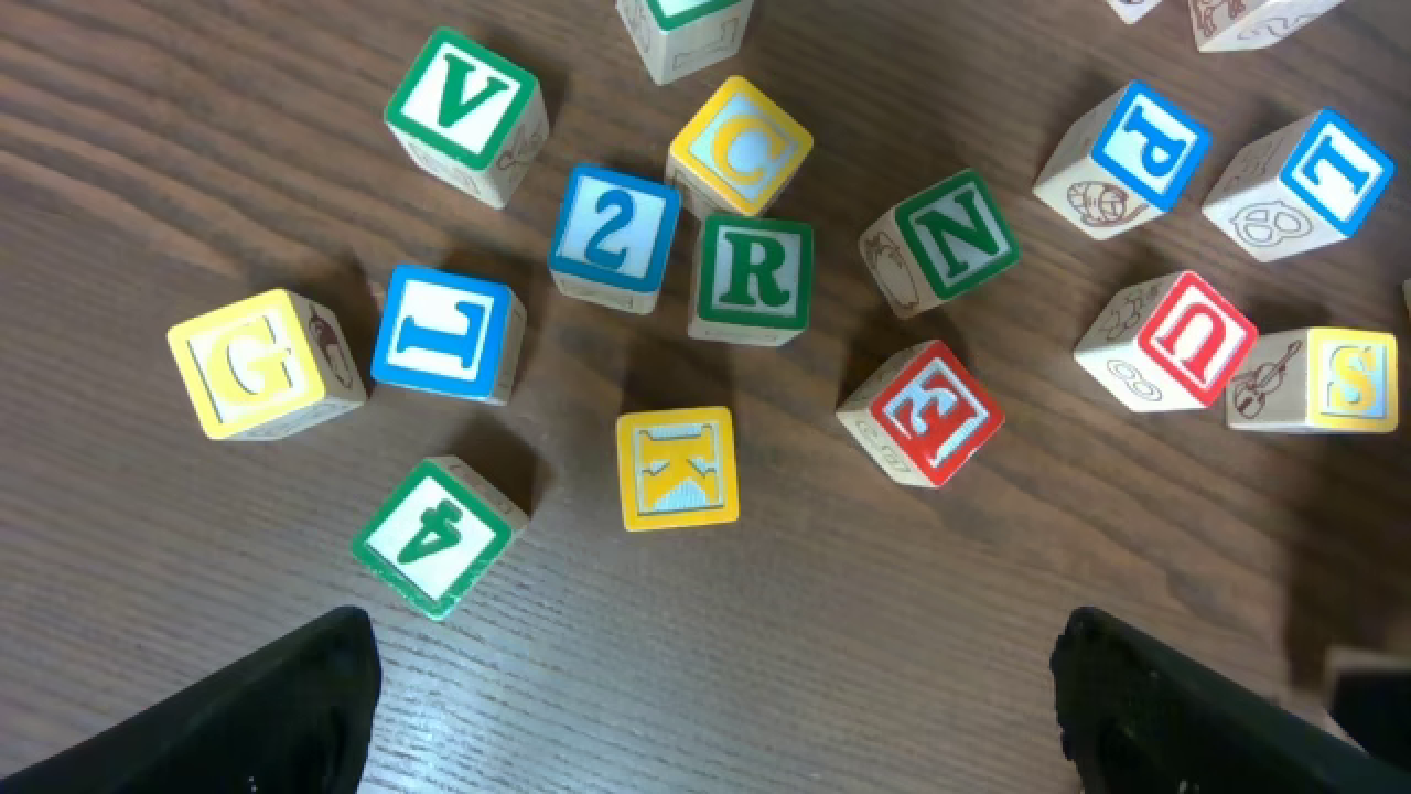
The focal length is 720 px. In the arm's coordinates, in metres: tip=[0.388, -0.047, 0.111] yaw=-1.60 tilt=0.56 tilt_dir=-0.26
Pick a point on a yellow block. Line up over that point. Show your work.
Yellow block: at (677, 477)
Where the gripper would land: (650, 547)
Offset right in the picture ~ 0.004 m
Offset up in the picture ~ 0.022 m
Picture right, in the arm's axes = (cos(yaw), sin(yaw)) = (cos(-1.60), sin(-1.60)) = (-0.029, -1.000)
Picture up, in the arm's axes = (-sin(yaw), cos(yaw)) = (1.000, -0.029)
Move = offset right * picture right + offset up * picture up = 0.004 * (-0.029, -1.000) + 0.022 * (1.000, -0.029) = (0.022, -0.005) m
Goal = tip + move = (0.388, -0.047) + (0.022, -0.005) = (0.410, -0.052) m
Distance to move = sqrt(0.022**2 + (-0.005)**2) = 0.023 m
Lined up before moving (within 0.02 m)? 0.023 >= 0.02, so no
